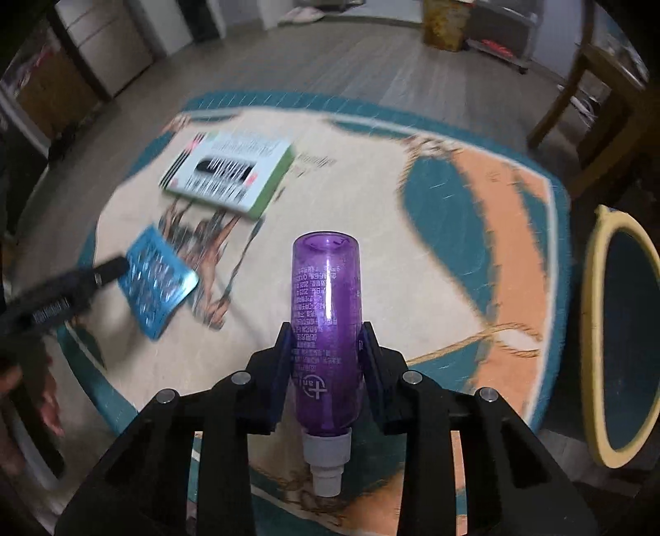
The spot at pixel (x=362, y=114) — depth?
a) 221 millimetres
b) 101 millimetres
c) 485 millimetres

a) 221 millimetres

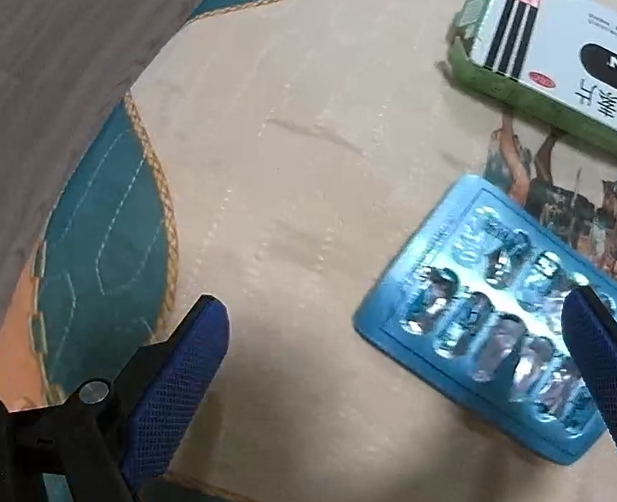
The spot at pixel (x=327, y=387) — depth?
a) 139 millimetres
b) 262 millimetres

a) 139 millimetres

